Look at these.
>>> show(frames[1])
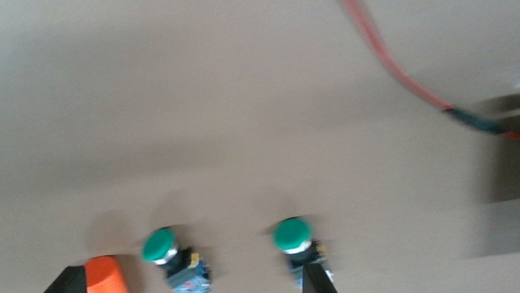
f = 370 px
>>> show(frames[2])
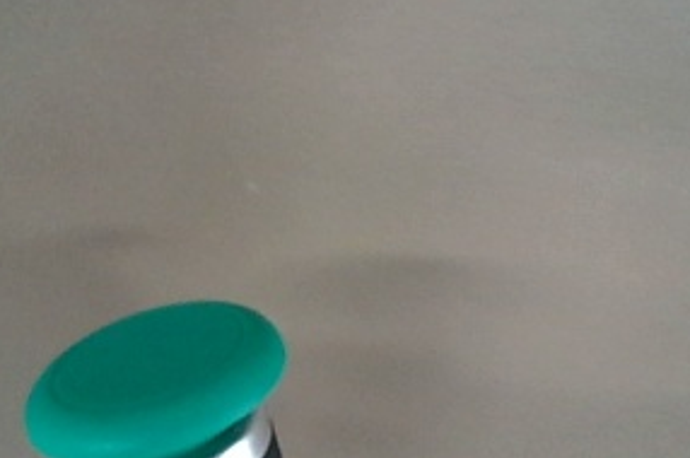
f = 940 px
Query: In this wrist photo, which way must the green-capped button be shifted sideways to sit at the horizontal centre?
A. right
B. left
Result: A
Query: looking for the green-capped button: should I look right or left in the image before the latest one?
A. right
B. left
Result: B
